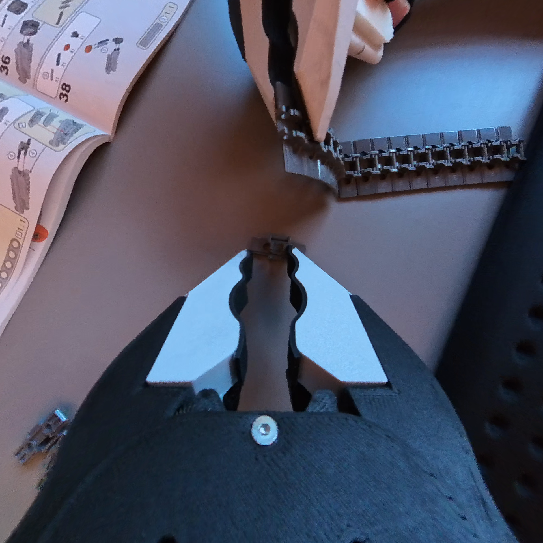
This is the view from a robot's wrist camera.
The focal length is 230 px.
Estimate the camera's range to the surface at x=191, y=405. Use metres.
roughly 0.064 metres

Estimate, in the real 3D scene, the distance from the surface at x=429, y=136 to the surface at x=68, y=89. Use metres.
roughly 0.259 metres

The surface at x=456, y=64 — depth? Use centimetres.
roughly 16.5 centimetres

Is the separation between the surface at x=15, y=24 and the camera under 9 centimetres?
no

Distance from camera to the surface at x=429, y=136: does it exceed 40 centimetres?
no

